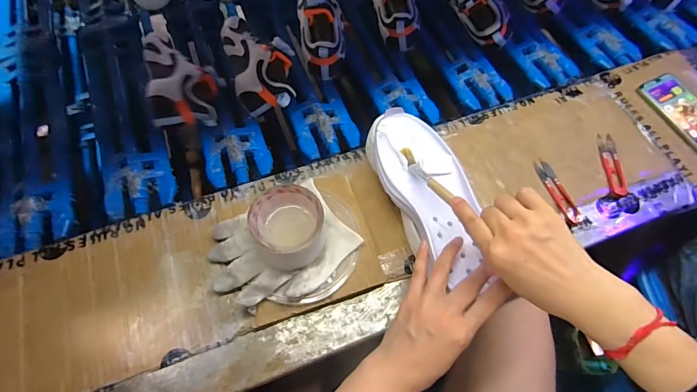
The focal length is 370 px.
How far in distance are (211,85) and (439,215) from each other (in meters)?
0.40

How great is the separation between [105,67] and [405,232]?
0.57 meters

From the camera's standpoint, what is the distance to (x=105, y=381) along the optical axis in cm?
39.3

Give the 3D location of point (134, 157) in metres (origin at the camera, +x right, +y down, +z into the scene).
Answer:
(-0.313, -0.056, 0.547)

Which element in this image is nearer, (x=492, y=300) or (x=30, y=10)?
(x=492, y=300)

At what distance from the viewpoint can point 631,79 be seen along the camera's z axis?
60.2cm

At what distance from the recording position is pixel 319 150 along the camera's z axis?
57.4 cm

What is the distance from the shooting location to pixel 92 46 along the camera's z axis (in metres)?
0.62

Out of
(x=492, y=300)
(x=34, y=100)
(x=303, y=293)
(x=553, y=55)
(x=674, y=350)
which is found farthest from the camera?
(x=553, y=55)

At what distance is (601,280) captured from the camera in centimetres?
29.2

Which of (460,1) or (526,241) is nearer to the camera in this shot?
(526,241)

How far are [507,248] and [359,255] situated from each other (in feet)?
0.59

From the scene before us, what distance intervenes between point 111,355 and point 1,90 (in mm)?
507

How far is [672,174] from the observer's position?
0.54 meters

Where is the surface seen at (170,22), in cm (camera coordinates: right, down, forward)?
(-31.7, -30.9, 66.6)

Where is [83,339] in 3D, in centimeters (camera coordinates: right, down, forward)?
(-28.9, 15.7, 40.8)

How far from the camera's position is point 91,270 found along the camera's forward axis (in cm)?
44.2

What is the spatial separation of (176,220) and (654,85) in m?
0.74

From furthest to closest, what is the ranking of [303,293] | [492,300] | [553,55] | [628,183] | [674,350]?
[553,55] → [628,183] → [303,293] → [492,300] → [674,350]

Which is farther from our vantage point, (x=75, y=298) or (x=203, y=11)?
(x=203, y=11)

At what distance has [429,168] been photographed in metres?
0.46

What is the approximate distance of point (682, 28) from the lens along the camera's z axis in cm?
72.0
